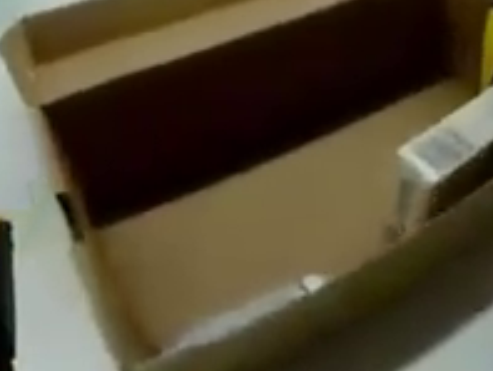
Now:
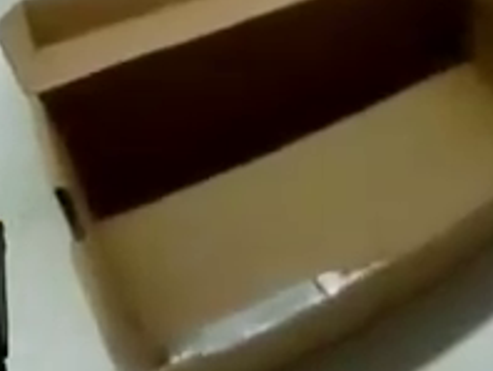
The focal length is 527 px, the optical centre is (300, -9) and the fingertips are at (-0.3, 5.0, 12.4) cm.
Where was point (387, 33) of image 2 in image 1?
[372, 50]
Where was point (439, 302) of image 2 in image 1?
[423, 301]
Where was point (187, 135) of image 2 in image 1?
[183, 145]
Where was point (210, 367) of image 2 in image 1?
[204, 354]
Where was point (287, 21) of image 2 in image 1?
[278, 38]
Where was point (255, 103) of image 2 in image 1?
[247, 115]
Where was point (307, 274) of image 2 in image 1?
[297, 274]
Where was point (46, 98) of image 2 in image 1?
[47, 110]
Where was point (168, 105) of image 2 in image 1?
[164, 116]
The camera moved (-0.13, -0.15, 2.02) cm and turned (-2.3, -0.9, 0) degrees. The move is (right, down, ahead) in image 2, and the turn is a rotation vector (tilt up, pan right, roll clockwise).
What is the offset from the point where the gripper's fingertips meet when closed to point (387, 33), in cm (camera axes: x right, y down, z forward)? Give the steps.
Same point in image 1: (372, 50)
Lens distortion: small
With the camera's turn undone = (372, 50) rotated by (2.3, 0.9, 0) degrees = (380, 29)
Shift in x = 380 − 387 = -7 px, too small to triangulate
Depth by eye ≈ 34.5 cm
Right of the camera = (x − centre x) × depth ÷ focal length = (387 − 300) × 34.5 ÷ 527 = 5.7 cm
Down from the camera = (y − centre y) × depth ÷ focal length = (33 − (-9)) × 34.5 ÷ 527 = 2.7 cm
From the fingertips = (right, down, depth) − fingertips = (5.7, 2.7, 34.5) − (-0.3, 5.0, 12.4) = (6.0, -2.3, 22.1) cm
Is that point where the fingertips would close? no
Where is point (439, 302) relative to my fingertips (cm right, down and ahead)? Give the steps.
Same point in image 1: (423, 301)
Lens distortion: large, but it has little effect on this depth
With the camera's turn undone = (423, 301) rotated by (2.3, 0.9, 0) degrees = (429, 274)
Shift in y = 274 − 302 = -28 px
Pixels from centre = 274 − (-9) = 283 px
Depth = (focal length × move down − pixels from centre × move ahead) ÷ shift = (527 × (-0.15) − 283 × 2.02) ÷ (-28) = (-79.05 − 571.66) ÷ (-28) = -650.71 ÷ (-28) = 23.2 cm
Right of the camera ≈ 7.2 cm
Down from the camera ≈ 16.1 cm
From the fingertips = (right, down, depth) − fingertips = (7.2, 16.1, 23.2) − (-0.3, 5.0, 12.4) = (7.5, 11.1, 10.8) cm
Is that point where the fingertips would close? no
